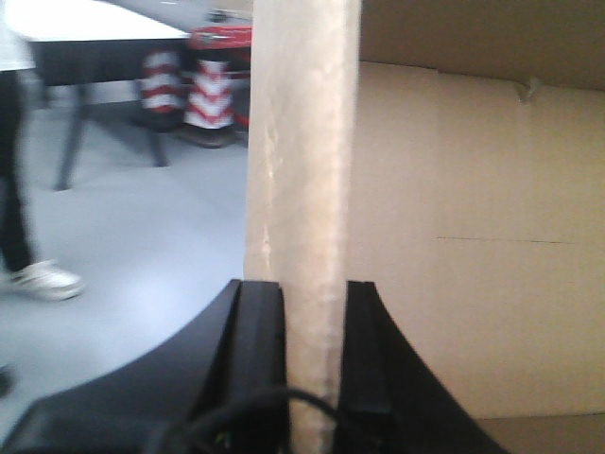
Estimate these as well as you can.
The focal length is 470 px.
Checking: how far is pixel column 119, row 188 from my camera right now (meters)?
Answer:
About 2.328m.
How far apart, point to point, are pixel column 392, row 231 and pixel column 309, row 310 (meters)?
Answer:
roughly 0.264m
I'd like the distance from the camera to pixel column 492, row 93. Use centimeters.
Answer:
About 36.1cm from the camera.
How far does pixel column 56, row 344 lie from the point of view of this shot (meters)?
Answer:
That's 1.498m.
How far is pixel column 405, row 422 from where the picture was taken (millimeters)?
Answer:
Somewhere near 67mm.
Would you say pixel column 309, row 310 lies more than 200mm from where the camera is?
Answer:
No
